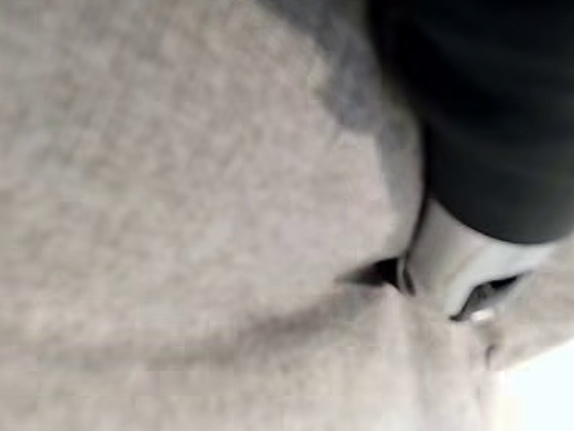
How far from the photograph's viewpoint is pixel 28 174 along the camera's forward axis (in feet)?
0.181

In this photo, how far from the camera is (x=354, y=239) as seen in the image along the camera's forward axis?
0.077 metres

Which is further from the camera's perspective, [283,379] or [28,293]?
[283,379]

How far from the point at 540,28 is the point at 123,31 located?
0.044 m

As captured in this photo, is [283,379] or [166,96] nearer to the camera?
[166,96]

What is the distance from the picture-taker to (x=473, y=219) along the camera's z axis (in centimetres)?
7.5

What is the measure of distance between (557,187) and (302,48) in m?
0.045

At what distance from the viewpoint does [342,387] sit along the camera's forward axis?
0.089 meters

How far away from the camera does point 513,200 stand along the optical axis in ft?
0.232

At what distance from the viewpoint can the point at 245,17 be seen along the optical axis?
0.051m

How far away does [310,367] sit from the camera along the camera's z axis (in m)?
0.085

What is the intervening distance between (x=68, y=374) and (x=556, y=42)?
7.0 cm

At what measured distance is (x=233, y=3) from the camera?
5.0cm

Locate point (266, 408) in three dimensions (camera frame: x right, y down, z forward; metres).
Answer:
(-0.003, 0.031, 0.079)

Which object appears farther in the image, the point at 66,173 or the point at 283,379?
the point at 283,379

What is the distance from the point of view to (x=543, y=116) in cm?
5.7

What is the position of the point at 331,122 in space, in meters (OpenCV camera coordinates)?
(0.006, -0.013, 0.061)

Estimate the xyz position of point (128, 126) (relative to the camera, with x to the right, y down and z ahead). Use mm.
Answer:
(-18, -10, 56)

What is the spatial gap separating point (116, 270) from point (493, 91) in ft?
0.179

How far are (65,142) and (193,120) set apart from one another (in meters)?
0.014
